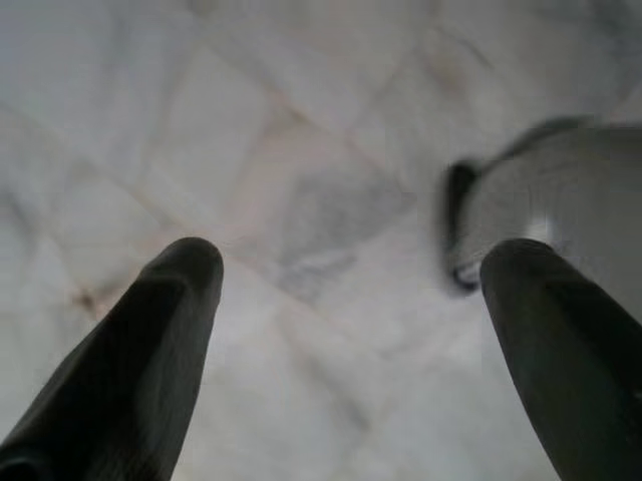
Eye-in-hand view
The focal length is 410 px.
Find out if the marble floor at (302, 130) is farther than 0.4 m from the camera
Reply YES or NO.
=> YES.
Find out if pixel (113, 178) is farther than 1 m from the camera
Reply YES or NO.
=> NO.
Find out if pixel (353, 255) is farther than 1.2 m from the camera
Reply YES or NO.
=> NO.
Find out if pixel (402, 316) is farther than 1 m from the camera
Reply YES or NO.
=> NO.
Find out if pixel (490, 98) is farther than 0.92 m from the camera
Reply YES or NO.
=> NO.
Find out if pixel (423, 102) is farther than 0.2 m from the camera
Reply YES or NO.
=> YES.
